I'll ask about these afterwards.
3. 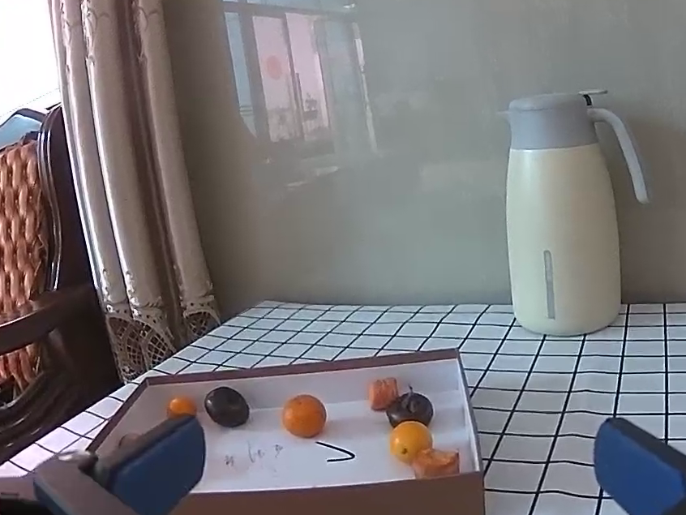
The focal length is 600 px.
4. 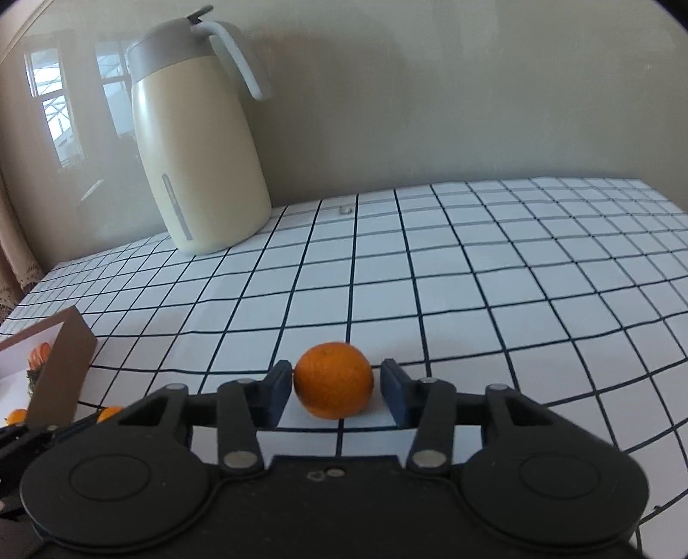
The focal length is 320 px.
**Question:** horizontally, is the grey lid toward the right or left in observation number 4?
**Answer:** Left.

